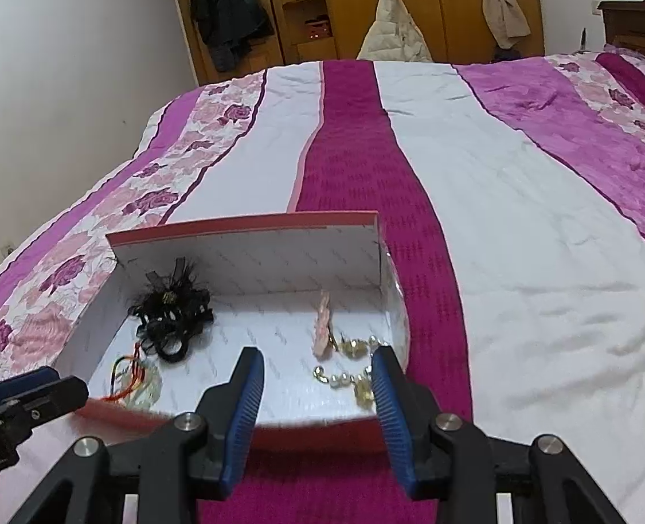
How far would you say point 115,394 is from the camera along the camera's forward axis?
0.248 metres

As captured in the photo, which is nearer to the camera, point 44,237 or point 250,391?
point 250,391

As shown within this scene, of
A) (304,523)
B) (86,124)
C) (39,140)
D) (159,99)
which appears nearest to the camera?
(304,523)

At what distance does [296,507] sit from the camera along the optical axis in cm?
17.2

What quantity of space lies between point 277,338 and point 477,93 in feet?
3.150

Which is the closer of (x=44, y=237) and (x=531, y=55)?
(x=44, y=237)

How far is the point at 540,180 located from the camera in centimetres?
44.3

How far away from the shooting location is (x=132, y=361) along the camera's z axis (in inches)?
10.63

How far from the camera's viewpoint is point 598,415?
16.8 cm

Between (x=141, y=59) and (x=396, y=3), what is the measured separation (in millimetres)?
1896

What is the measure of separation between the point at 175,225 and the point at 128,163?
33.18 inches

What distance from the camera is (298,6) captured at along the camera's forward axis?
236.8 centimetres

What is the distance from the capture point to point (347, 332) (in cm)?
28.3

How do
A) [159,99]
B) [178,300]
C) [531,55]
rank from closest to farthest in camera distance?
[178,300], [531,55], [159,99]

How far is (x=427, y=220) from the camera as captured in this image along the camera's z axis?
1.304 feet

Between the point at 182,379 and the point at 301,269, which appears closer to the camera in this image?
the point at 182,379

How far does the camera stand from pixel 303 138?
0.775 meters

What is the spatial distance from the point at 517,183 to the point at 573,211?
102 mm

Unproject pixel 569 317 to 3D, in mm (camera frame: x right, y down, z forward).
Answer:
(207, 45, 240)

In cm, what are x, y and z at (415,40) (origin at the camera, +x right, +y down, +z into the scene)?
(65.2, -152.9, 202.0)

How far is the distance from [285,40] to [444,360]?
3088 millimetres

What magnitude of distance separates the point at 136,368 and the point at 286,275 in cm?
16.2

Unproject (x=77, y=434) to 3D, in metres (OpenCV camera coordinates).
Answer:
(-0.207, 0.146, 0.219)
